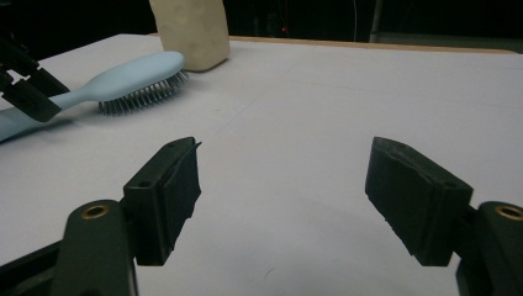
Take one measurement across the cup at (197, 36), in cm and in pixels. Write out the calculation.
Actual size ≈ 9.7 cm
Edges: (159, 36), (228, 36)
Apparent size = 228 - 159 = 69 px
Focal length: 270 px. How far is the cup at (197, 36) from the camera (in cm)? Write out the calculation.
Depth = focal length * actual size / apparent size = 270 * 9.7 / 69 = 38.0 cm
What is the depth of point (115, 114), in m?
0.308
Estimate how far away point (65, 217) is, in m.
0.184
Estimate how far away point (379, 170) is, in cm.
9.3
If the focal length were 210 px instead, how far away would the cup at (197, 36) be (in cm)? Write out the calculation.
Depth = focal length * actual size / apparent size = 210 * 9.7 / 69 = 29.5 cm
